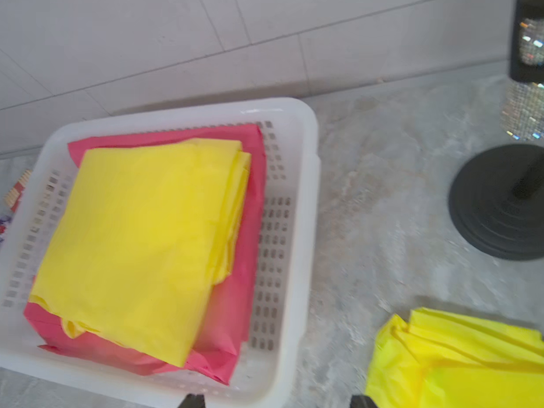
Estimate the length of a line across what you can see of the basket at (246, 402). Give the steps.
Real size ~ 27.2 cm
Edges: (123, 399), (188, 108)
Size in pixels = sqrt((188 - 123)**2 + (399 - 108)**2) = 298 px
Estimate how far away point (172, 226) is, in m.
0.269
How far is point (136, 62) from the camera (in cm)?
38.7
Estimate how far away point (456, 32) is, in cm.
34.3
